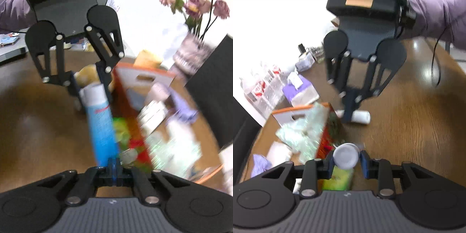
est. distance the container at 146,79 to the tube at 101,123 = 0.311m
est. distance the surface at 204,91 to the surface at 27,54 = 0.622m
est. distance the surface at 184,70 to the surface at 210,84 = 0.136m
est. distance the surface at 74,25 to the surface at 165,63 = 0.656m
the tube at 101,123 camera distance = 0.141m
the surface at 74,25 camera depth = 0.131m
